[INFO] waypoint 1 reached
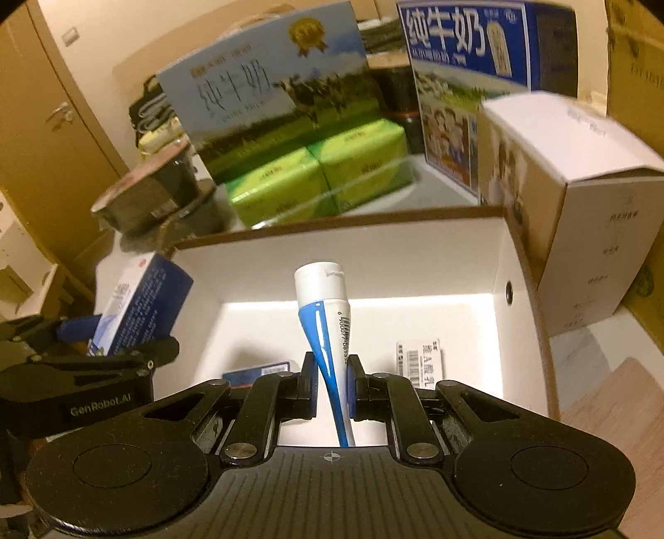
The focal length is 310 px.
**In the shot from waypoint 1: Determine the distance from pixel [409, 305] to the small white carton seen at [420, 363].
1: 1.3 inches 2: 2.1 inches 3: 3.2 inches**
3

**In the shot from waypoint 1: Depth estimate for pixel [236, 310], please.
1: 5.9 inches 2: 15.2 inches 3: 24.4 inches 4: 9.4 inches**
2

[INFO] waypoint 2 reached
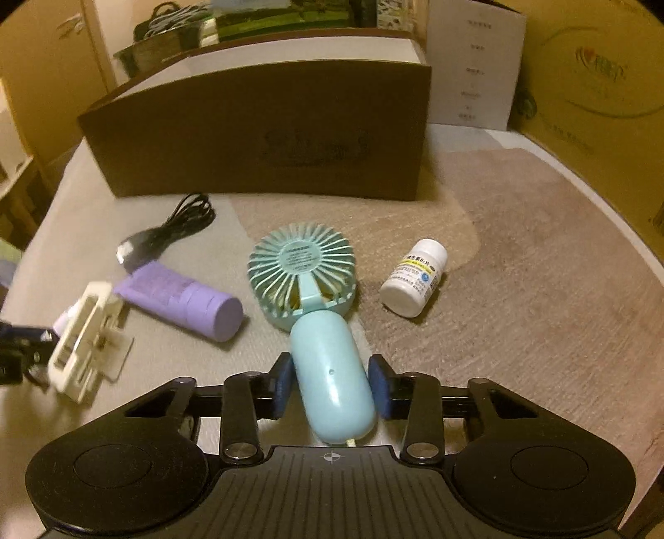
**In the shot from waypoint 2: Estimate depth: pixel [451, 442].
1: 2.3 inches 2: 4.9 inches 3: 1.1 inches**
2

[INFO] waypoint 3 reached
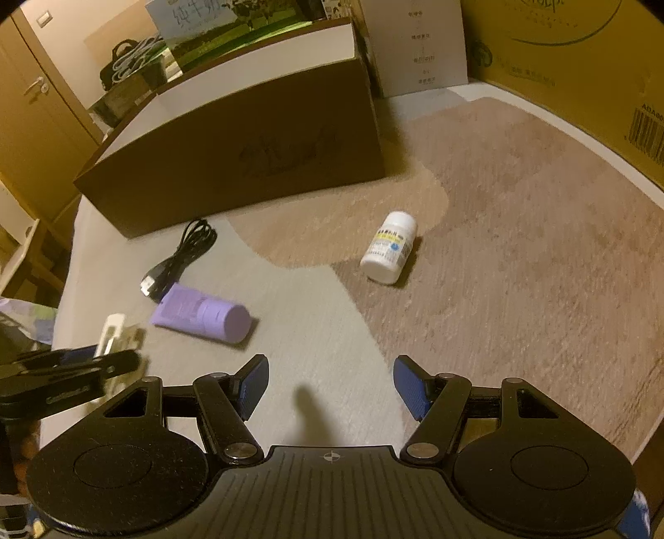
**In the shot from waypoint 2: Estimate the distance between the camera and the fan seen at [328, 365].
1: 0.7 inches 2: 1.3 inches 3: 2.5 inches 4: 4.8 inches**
4

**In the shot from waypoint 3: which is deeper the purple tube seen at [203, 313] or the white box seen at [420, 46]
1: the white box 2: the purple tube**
1

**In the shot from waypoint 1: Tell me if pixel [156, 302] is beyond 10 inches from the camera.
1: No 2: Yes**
1

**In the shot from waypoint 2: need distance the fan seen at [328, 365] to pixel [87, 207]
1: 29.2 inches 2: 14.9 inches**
2

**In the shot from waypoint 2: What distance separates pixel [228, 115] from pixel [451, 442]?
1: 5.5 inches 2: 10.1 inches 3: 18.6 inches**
2

